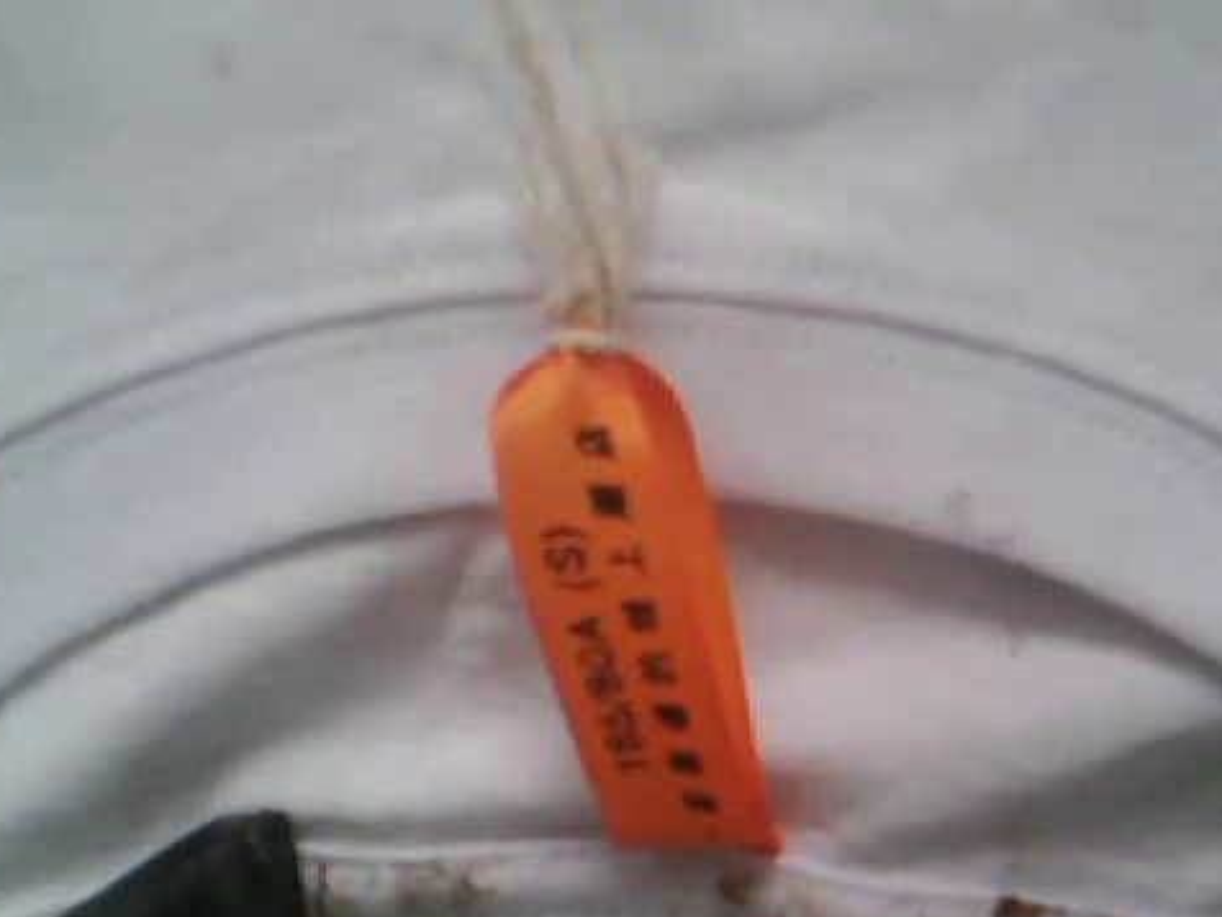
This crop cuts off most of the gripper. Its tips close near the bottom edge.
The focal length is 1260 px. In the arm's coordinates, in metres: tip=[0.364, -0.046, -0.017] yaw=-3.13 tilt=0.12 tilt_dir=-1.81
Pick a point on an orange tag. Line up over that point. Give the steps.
Orange tag: pixel (635, 615)
Spot straight below the gripper: (796, 882)
Error right in the picture ≈ -0.014 m
Error up in the picture ≈ 0.030 m
Picture right, in the arm's axes = (cos(yaw), sin(yaw)) = (cos(-3.13), sin(-3.13)) = (-1.000, -0.012)
Picture up, in the arm's axes = (-sin(yaw), cos(yaw)) = (0.012, -1.000)
Move = error right × picture right + error up × picture up = -0.014 × (-1.000, -0.012) + 0.030 × (0.012, -1.000) = (0.014, -0.030) m
New position = tip + move = (0.364, -0.046) + (0.014, -0.030) = (0.378, -0.076) m
Distance to move = √(0.014² + (-0.030)²) = 0.033 m
Lined up before moving (within 0.02 m)? 0.033 ≥ 0.02, so no
